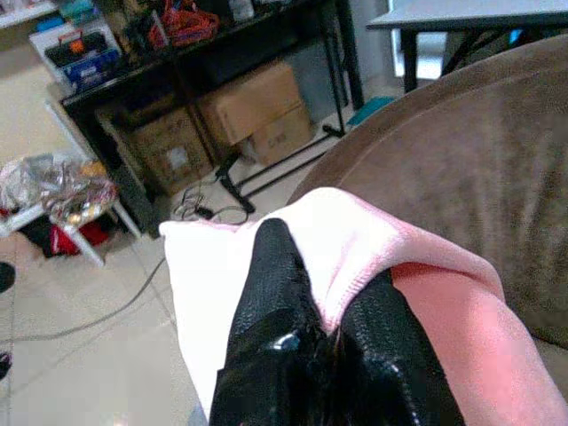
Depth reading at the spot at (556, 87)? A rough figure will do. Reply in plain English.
The spot at (556, 87) lies at roughly 395 millimetres from the camera.
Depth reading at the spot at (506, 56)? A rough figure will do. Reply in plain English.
The spot at (506, 56) lies at roughly 456 millimetres from the camera.
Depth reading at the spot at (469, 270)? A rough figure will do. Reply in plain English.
The spot at (469, 270) lies at roughly 103 millimetres from the camera.
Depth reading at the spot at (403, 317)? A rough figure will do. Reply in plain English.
The spot at (403, 317) lies at roughly 60 millimetres from the camera.
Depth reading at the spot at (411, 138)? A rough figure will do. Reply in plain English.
The spot at (411, 138) lies at roughly 460 millimetres from the camera.
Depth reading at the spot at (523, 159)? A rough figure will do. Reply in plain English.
The spot at (523, 159) lies at roughly 413 millimetres from the camera.
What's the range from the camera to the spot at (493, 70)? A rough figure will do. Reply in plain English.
Along the camera's viewing axis, the spot at (493, 70) is 448 millimetres out.
